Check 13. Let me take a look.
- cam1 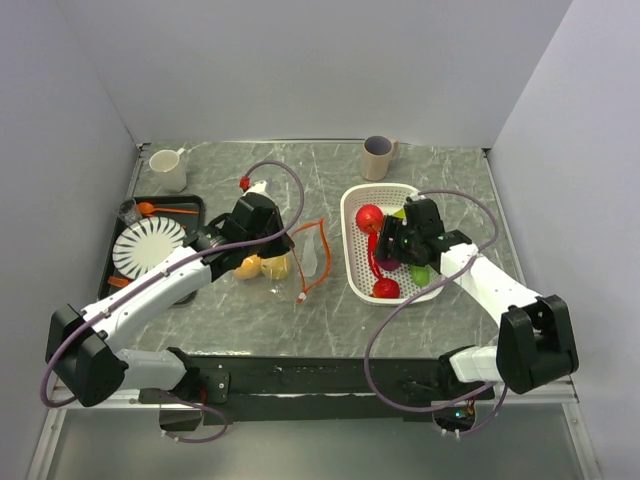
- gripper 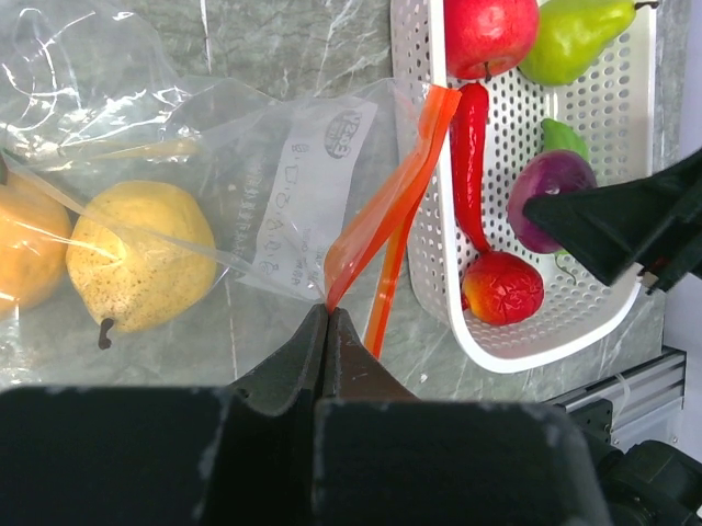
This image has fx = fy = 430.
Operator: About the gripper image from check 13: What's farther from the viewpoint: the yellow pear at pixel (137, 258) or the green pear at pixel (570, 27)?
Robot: the green pear
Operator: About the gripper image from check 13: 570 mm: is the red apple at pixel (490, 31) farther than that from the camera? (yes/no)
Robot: no
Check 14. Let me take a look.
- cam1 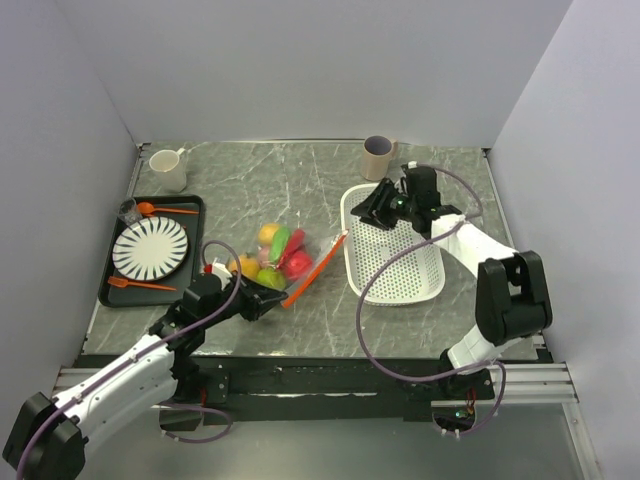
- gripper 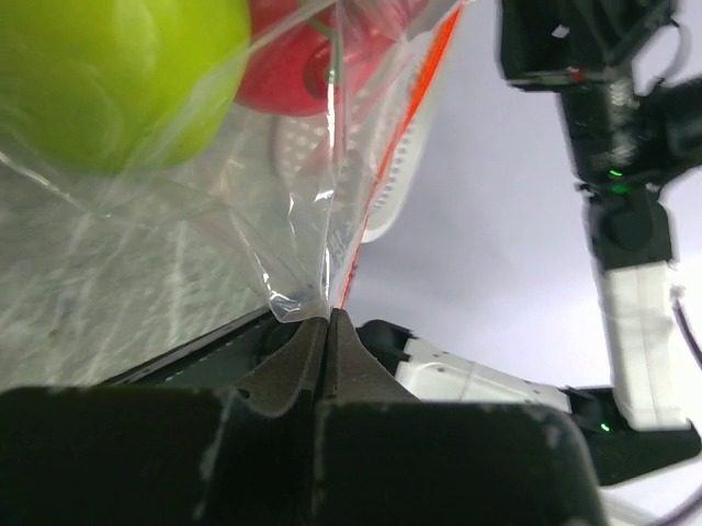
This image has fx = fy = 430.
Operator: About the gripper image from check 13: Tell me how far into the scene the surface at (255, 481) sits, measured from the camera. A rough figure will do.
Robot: 48 mm
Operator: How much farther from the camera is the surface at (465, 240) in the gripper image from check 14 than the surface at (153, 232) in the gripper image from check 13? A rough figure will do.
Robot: 551 mm
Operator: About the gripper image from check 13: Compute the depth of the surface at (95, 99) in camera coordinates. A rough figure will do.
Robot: 256 mm
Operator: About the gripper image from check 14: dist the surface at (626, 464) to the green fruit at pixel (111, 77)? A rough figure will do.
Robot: 526 mm
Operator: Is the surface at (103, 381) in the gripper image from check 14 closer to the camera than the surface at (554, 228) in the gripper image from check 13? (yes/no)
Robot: yes
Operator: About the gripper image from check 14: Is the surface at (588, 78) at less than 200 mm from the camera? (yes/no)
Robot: no
